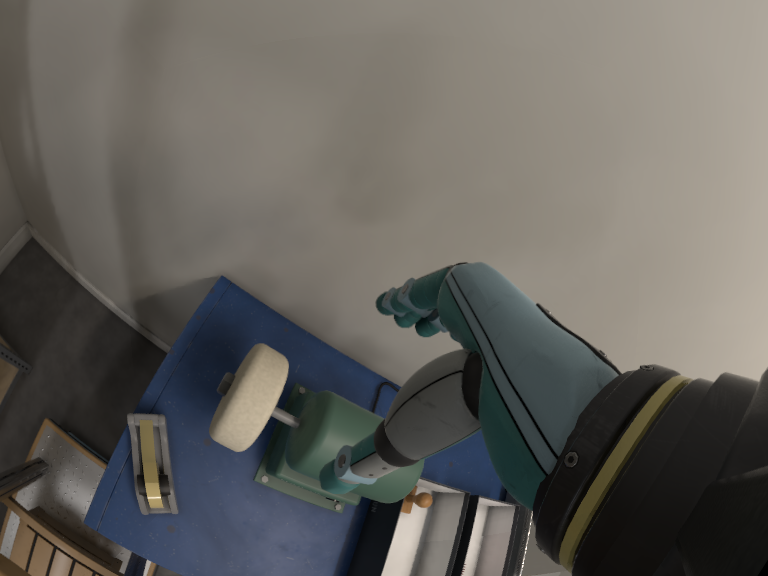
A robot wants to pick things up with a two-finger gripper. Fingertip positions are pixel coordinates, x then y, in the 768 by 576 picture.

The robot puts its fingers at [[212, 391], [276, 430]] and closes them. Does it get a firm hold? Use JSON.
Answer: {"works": true}

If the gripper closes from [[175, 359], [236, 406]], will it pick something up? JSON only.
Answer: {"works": false, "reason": "finger_hits_object"}

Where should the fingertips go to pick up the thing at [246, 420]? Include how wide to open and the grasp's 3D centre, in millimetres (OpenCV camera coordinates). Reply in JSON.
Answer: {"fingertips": [[225, 380], [278, 410]], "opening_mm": 70, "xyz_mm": [-149, 122, 332]}

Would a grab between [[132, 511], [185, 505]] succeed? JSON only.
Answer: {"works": false, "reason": "off_balance"}

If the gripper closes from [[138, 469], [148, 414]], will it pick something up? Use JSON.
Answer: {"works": false, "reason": "slips"}

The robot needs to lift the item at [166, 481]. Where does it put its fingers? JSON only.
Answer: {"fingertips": [[128, 465], [175, 466]]}

